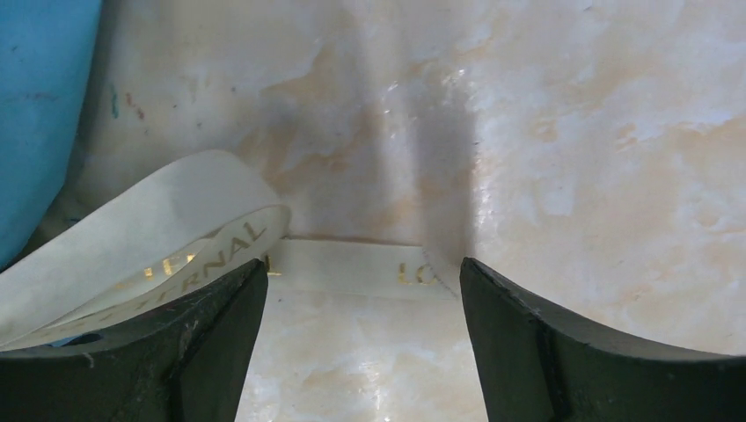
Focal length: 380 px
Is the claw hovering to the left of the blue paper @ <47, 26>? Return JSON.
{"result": false}

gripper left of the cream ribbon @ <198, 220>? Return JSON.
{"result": false}

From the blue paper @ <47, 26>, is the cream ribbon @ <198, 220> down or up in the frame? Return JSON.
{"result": "down"}

